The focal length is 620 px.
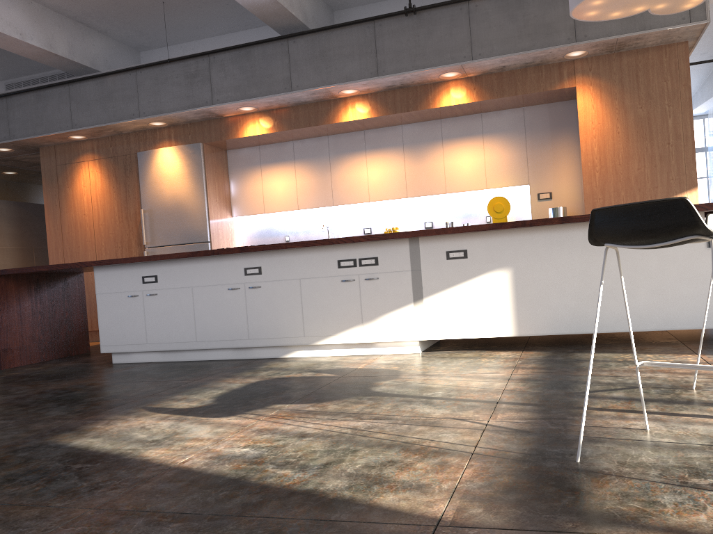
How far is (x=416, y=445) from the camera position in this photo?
2357 millimetres

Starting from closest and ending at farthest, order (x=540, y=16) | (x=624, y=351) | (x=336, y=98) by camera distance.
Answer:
(x=624, y=351) → (x=540, y=16) → (x=336, y=98)

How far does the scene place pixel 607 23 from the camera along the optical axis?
19.2 ft

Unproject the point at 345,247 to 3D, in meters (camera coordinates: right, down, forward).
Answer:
(-0.30, -0.26, 4.98)

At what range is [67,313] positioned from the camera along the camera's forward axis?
672cm

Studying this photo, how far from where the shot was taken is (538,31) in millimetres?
6034

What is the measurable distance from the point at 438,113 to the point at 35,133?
5127mm

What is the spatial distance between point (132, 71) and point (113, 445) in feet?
19.6

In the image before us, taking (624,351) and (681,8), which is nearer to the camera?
(624,351)

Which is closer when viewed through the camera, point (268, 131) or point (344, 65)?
point (344, 65)

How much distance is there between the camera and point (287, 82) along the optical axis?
22.4 ft

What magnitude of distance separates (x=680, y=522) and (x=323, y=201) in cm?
671

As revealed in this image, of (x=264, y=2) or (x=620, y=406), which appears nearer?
(x=620, y=406)

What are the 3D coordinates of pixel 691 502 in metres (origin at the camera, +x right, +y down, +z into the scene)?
(0.82, 0.59, 1.64)

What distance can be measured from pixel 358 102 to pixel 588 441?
564 centimetres

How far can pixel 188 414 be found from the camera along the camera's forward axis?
127 inches

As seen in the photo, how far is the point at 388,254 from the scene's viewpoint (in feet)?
16.0

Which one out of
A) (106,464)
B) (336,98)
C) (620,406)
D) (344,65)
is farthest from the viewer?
(336,98)

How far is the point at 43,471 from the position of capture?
2383mm

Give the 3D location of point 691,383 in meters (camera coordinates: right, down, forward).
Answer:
(1.54, 0.51, 3.07)

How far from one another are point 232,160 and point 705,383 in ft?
21.8

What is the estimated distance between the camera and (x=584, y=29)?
233 inches

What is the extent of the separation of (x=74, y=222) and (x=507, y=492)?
8.08m
